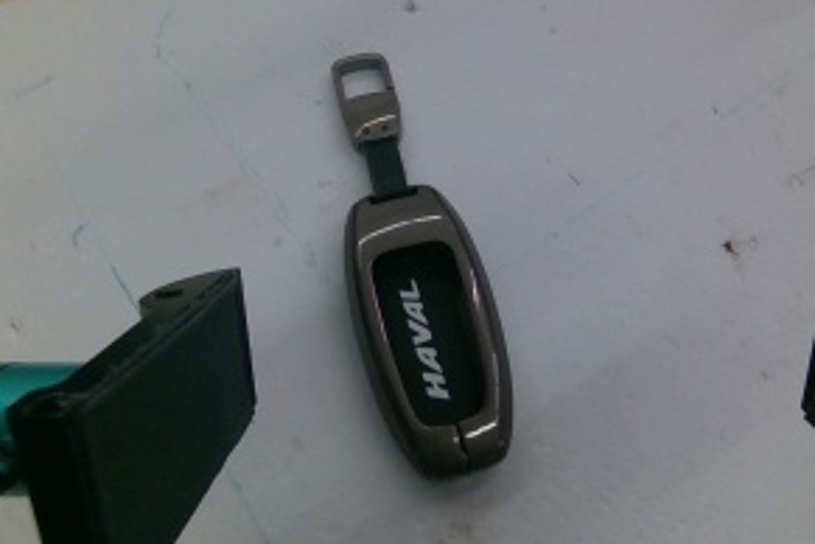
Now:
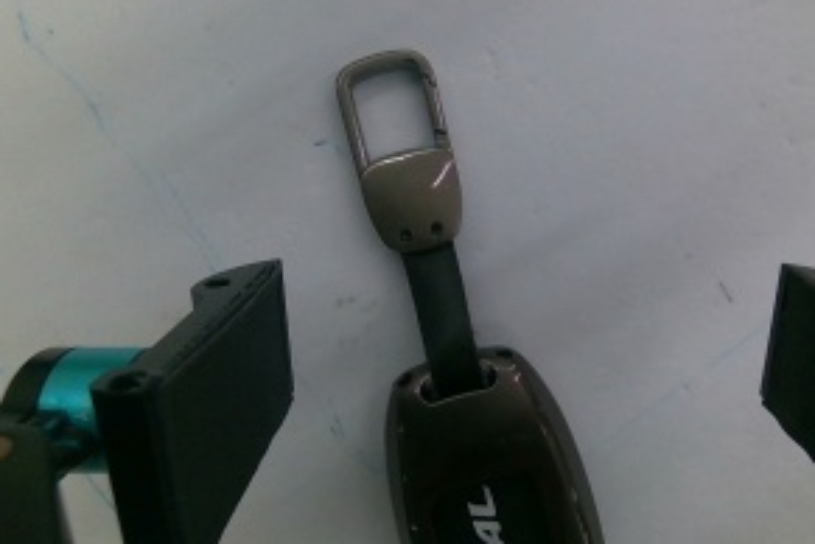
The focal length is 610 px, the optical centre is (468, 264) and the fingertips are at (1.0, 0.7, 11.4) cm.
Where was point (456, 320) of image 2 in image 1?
[395, 175]
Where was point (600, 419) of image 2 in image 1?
[497, 256]
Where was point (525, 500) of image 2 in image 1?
[436, 265]
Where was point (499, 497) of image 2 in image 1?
[422, 284]
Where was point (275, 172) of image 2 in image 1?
[290, 115]
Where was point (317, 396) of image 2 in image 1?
[299, 240]
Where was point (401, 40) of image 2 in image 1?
[372, 53]
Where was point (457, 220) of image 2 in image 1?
[400, 134]
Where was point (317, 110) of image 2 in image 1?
[319, 85]
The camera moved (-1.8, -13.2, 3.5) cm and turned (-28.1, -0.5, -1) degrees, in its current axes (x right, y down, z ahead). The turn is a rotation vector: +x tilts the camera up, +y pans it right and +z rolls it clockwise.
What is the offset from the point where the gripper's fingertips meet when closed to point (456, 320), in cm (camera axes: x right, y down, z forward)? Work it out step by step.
Same point in image 1: (395, 175)
Lens distortion: small
With the camera's turn undone = (395, 175) rotated by (28.1, 0.5, 1) degrees = (389, -187)
Parallax in y = -187 − 320 = -507 px
Pixels from centre = -187 − 264 = -451 px
Depth = (focal length × move down − pixels from centre × move ahead) ÷ parallax = (610 × (-13.2) − (-451) × 3.5) ÷ (-507) = (-8052 − (-1578.5)) ÷ (-507) = -6473.5 ÷ (-507) = 12.8 cm
Right of the camera = (x − centre x) × depth ÷ focal length = (456 − 468) × 12.8 ÷ 610 = -0.3 cm
Down from the camera = (y − centre y) × depth ÷ focal length = (320 − 264) × 12.8 ÷ 610 = 1.2 cm
Offset = (right, down, depth) − fingertips = (-0.3, 1.2, 12.8) − (1.0, 0.7, 11.4) = (-1.3, 0.5, 1.4) cm
Would closing now pinch that exact spot? maybe
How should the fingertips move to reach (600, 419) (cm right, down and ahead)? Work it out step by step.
Same point in image 1: (497, 256)
Lens distortion: small
With the camera's turn undone = (497, 256) rotated by (28.1, 0.5, 1) degrees = (510, -71)
Parallax in y = -71 − 419 = -490 px
Pixels from centre = -71 − 264 = -335 px
Depth = (focal length × move down − pixels from centre × move ahead) ÷ parallax = (610 × (-13.2) − (-335) × 3.5) ÷ (-490) = (-8052 − (-1172.5)) ÷ (-490) = -6879.5 ÷ (-490) = 14.0 cm
Right of the camera = (x − centre x) × depth ÷ focal length = (600 − 468) × 14.0 ÷ 610 = 3.0 cm
Down from the camera = (y − centre y) × depth ÷ focal length = (419 − 264) × 14.0 ÷ 610 = 3.6 cm
Offset = (right, down, depth) − fingertips = (3.0, 3.6, 14.0) − (1.0, 0.7, 11.4) = (2.0, 2.9, 2.6) cm
Would closing now pinch that exact spot? no
